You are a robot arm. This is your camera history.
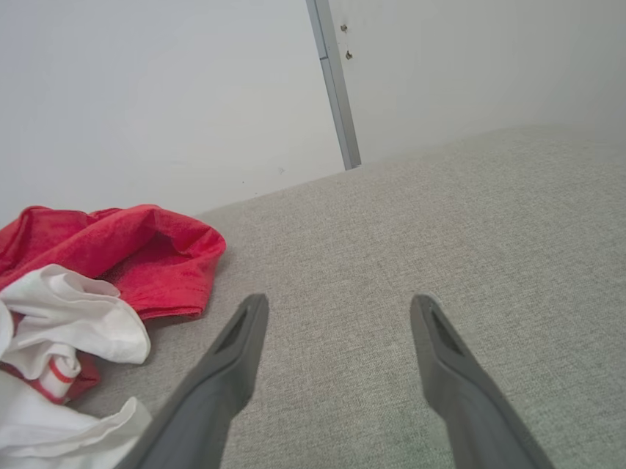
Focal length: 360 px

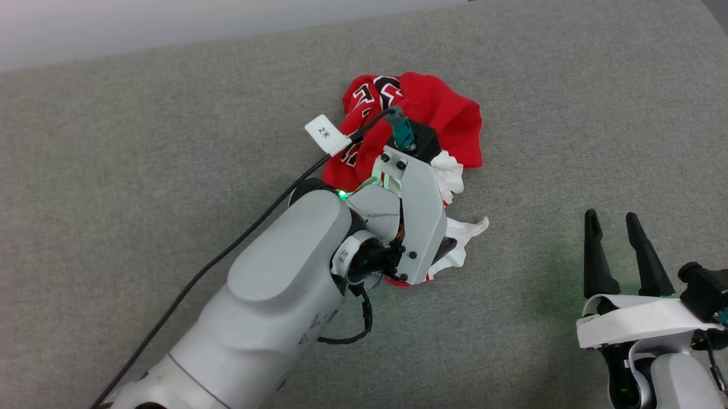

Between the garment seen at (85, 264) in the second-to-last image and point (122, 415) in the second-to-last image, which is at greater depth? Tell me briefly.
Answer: That would be the garment seen at (85, 264) in the second-to-last image.
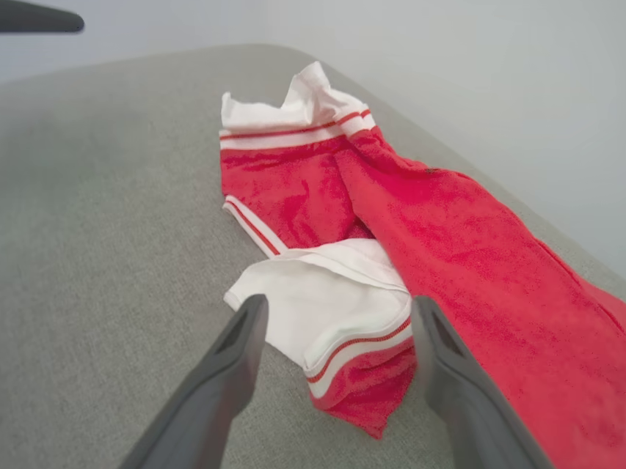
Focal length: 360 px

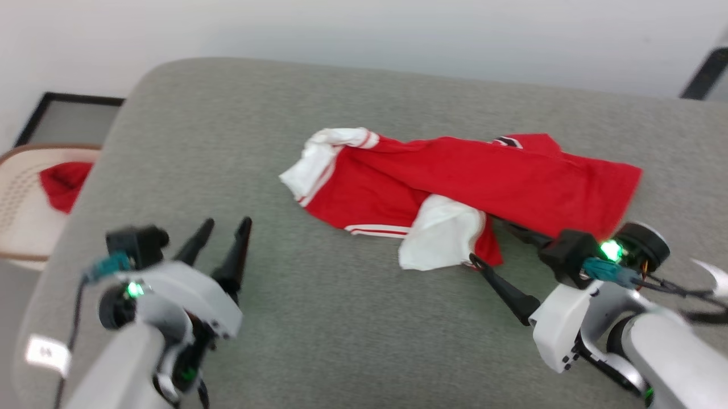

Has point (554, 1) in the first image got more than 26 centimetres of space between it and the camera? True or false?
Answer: true
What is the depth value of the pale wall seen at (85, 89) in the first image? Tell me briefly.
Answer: 49.0 centimetres or so.
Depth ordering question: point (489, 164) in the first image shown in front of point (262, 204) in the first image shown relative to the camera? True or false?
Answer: true
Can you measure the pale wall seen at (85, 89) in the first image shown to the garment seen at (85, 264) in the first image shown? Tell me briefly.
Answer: It comes to 37.2 centimetres.
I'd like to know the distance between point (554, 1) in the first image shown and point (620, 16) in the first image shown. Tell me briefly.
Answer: About 14.1 centimetres, straight-line.
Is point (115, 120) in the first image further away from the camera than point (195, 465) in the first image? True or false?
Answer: true
